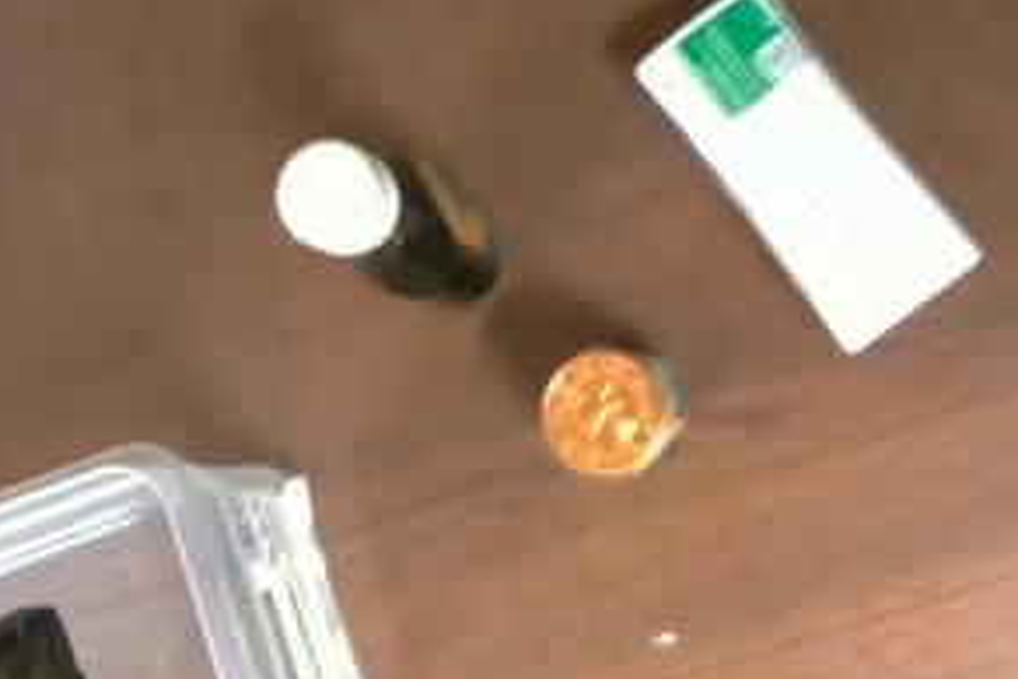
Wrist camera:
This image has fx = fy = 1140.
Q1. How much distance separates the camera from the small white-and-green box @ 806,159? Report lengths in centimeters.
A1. 38.6 centimeters.

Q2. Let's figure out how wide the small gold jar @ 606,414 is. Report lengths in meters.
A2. 0.047 meters.

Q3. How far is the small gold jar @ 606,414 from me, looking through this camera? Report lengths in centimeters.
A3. 36.4 centimeters.

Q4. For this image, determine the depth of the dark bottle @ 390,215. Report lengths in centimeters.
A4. 31.9 centimeters.

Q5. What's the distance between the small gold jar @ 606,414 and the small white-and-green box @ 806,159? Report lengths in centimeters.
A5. 11.0 centimeters.

